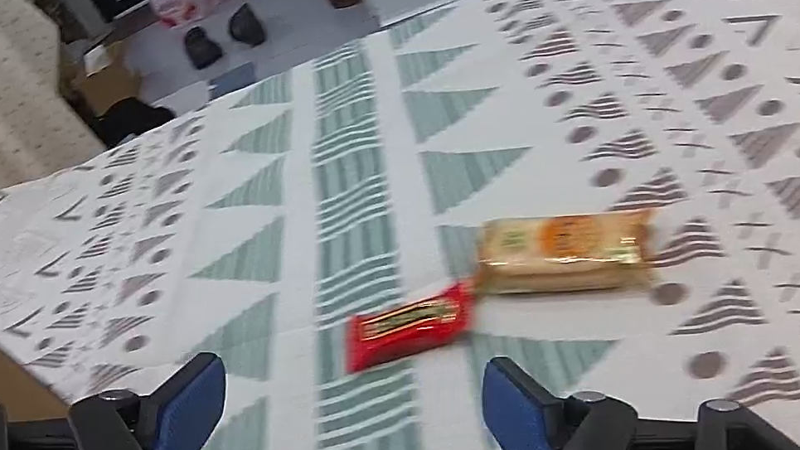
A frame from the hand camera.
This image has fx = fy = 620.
### In the wrist camera image, does the orange biscuit packet located at (563,252) need to be moved right or left to be at the red candy bar located at (409,326)?
left

### Which way in the image, up or down, should the robot move the orange biscuit packet located at (563,252) to put it at the red candy bar located at (409,326)?
down

### Is the red candy bar located at (409,326) thinner than 10 mm in width? True or false?
false

